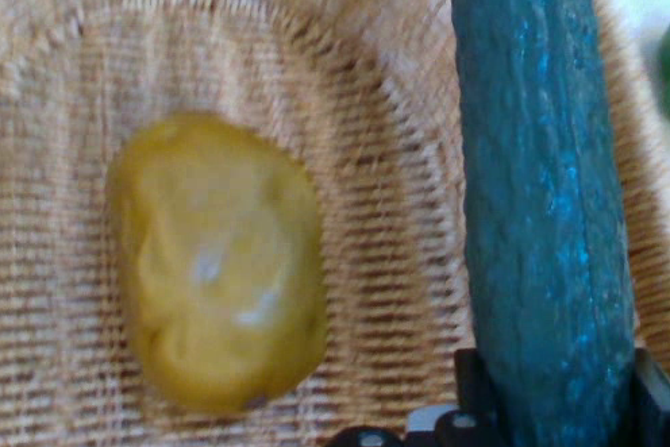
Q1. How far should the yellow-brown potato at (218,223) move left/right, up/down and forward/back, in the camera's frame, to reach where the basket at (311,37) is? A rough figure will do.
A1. right by 2 cm, up by 8 cm, forward by 9 cm

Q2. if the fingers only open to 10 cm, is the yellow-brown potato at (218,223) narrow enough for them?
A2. yes

